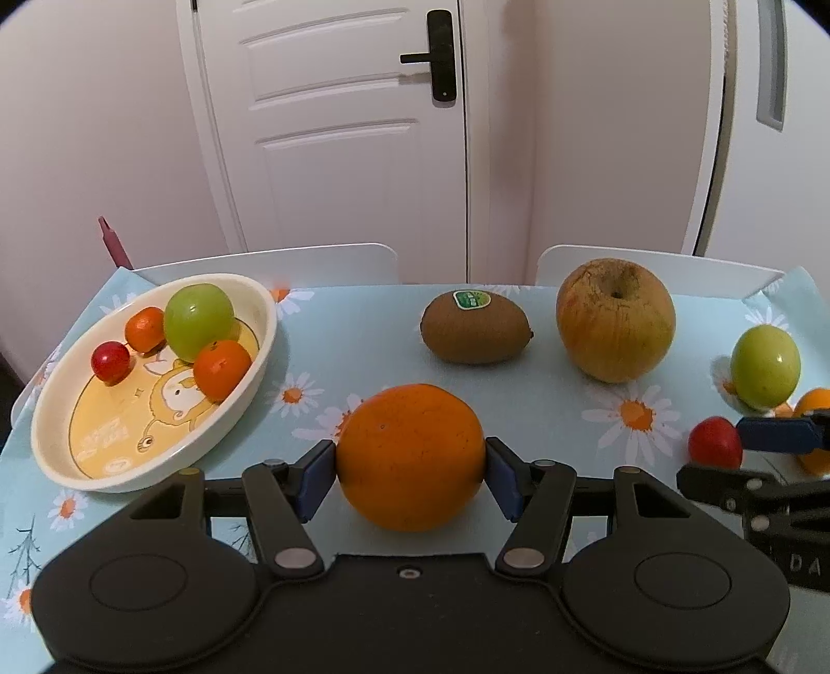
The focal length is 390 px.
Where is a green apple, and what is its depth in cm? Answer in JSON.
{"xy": [200, 322], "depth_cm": 22.0}
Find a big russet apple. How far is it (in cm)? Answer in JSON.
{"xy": [615, 322], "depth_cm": 17.5}
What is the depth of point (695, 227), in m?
0.298
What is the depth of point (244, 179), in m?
1.063
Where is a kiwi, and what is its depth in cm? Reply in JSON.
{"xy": [475, 327], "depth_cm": 21.0}
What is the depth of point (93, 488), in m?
0.134
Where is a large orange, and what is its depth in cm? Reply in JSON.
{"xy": [410, 446], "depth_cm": 12.6}
